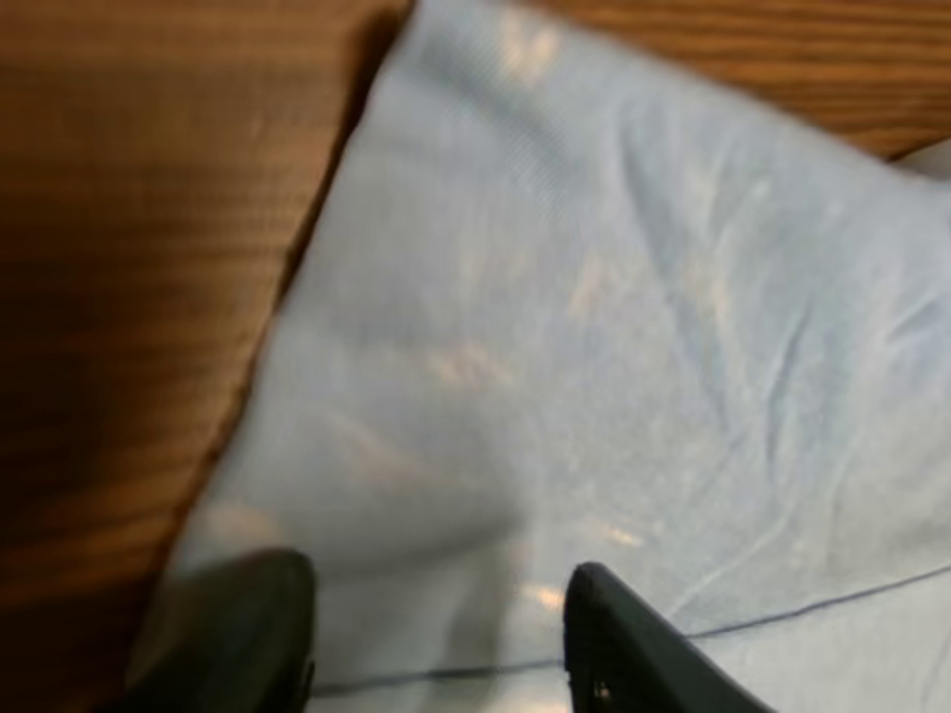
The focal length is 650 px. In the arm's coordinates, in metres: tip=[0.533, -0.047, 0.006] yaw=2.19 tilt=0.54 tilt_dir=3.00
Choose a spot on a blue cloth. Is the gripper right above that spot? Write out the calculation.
Blue cloth: pixel (668, 349)
Where the gripper would land: (409, 556)
Offset right in the image ≈ 0.052 m
Offset up in the image ≈ 0.034 m
Image right, in the arm's axes = (cos(yaw), sin(yaw)) = (cos(2.19), sin(2.19)) = (-0.580, 0.814)
Image up, in the arm's axes = (-sin(yaw), cos(yaw)) = (-0.814, -0.580)
Move = offset right × image right + offset up × image up = 0.052 × (-0.580, 0.814) + 0.034 × (-0.814, -0.580) = (-0.058, 0.023) m
Target = tip + move = (0.533, -0.047) + (-0.058, 0.023) = (0.475, -0.024) m
Length of the move = √((-0.058)² + 0.023²) = 0.062 m
Lined up (within 0.02 m)? 0.062 ≥ 0.02, so no
